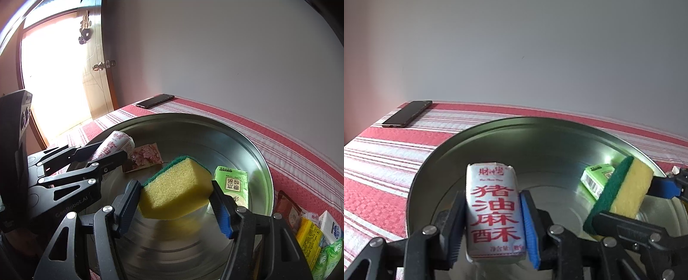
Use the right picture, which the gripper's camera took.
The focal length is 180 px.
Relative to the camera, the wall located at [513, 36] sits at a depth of 40.6 cm.
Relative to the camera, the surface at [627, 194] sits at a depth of 10.8 cm.
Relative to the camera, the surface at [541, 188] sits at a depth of 21.9 cm.
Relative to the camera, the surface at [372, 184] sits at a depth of 18.8 cm.
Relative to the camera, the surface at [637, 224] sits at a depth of 8.0 cm.
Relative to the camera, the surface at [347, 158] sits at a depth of 22.2 cm.
